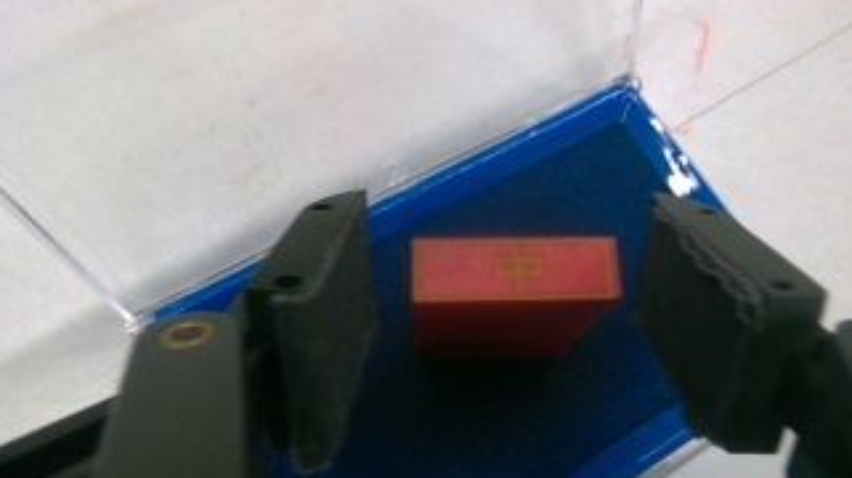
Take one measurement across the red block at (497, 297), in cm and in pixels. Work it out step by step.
Actual size ≈ 3.2 cm
Edges: (412, 297), (619, 297)
Size in the image = 619 - 412 = 207 px
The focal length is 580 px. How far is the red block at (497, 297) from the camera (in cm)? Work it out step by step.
Distance = focal length * actual size / size in the image = 580 * 3.2 / 207 = 9.0 cm
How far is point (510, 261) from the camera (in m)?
0.09
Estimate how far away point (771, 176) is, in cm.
16.4
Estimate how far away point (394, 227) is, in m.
0.14
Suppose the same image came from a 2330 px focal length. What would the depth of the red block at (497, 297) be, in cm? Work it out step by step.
Distance = focal length * actual size / size in the image = 2330 * 3.2 / 207 = 36.0 cm
